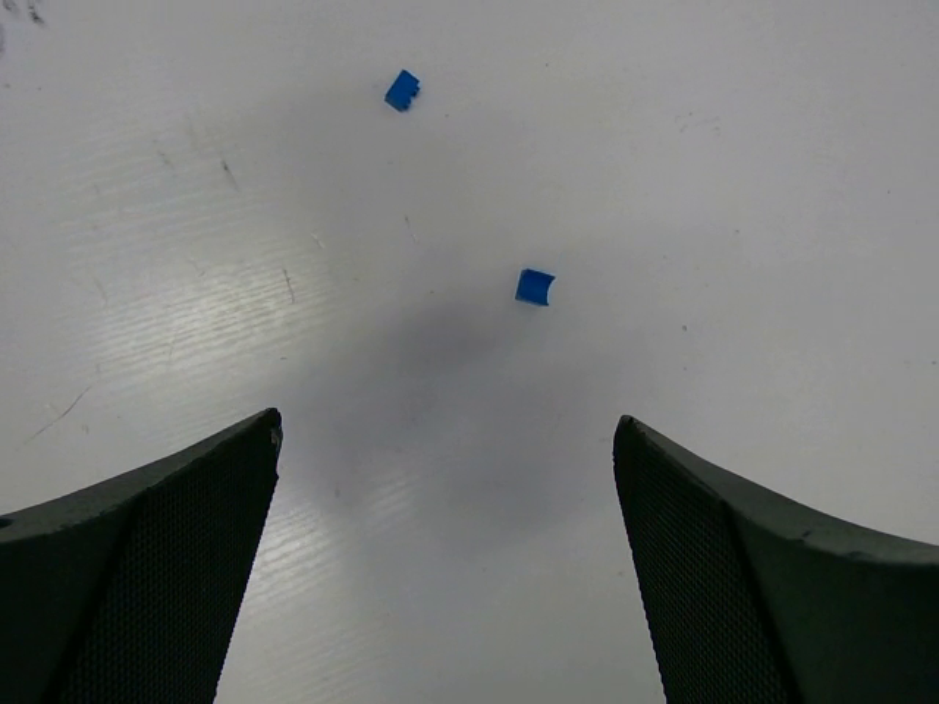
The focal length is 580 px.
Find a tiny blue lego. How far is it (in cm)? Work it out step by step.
Position in the image: (405, 87)
Opposite edges: (393, 107), (413, 76)
Span in pixels = sqrt((413 - 393)^2 + (107 - 76)^2) = 37 px
True span: about 1.7 cm
Depth = focal length * true span / span in pixels = 580 * 1.7 / 37 = 26.6 cm
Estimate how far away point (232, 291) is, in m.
0.266
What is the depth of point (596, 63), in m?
0.302
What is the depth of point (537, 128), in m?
0.296
